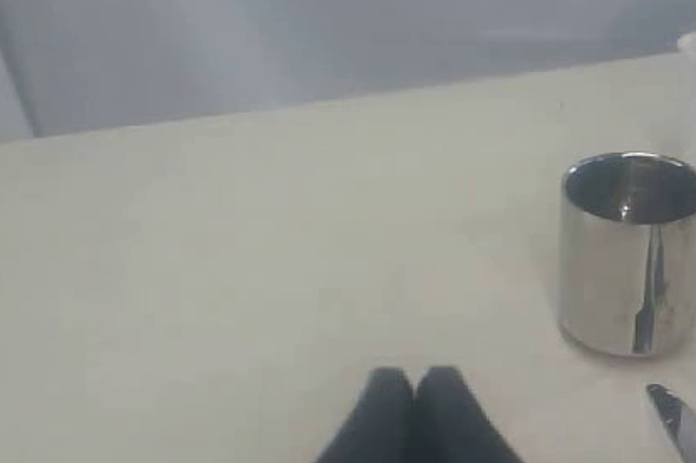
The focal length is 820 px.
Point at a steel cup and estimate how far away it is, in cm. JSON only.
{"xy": [636, 252], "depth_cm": 36.1}
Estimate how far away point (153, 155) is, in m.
0.635
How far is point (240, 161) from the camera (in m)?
0.614
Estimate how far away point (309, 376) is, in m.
0.408
